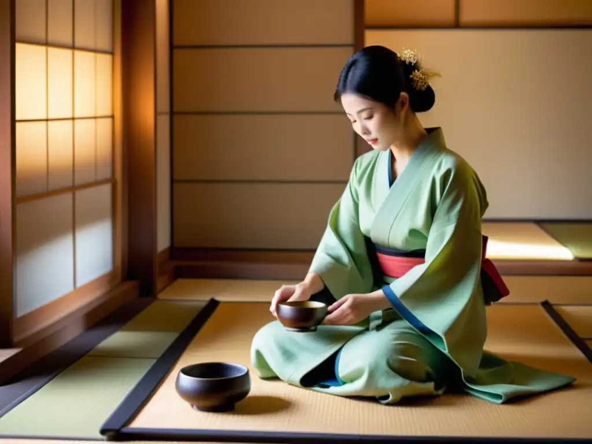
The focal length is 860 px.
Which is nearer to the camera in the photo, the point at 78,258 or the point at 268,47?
the point at 78,258

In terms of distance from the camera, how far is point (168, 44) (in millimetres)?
5410

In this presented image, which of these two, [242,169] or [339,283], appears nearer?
[339,283]

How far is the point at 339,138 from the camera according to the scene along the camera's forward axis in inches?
213

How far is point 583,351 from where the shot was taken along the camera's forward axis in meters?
3.46

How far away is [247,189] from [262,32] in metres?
1.00

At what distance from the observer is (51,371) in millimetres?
3150

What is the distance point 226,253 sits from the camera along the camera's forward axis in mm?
5477

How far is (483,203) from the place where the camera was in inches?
120

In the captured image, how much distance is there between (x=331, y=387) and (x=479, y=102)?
4855 mm

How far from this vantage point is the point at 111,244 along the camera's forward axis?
15.3 feet

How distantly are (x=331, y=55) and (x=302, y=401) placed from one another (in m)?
3.05

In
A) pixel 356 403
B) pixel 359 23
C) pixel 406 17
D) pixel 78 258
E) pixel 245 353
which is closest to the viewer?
pixel 356 403

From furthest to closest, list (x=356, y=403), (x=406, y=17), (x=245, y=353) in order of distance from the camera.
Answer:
1. (x=406, y=17)
2. (x=245, y=353)
3. (x=356, y=403)

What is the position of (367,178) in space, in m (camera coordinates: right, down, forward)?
(0.27, -0.16, 3.19)

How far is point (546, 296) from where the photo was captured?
15.2ft

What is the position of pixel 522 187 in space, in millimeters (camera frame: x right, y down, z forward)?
(1938, -300, 7324)

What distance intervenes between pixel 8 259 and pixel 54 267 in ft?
2.09

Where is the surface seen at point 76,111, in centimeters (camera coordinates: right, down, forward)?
(-105, -53, 409)

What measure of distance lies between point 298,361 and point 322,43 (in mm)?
2872

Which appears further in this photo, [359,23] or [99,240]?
[359,23]

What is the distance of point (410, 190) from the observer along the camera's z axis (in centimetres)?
298

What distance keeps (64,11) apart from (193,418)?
2.19 m
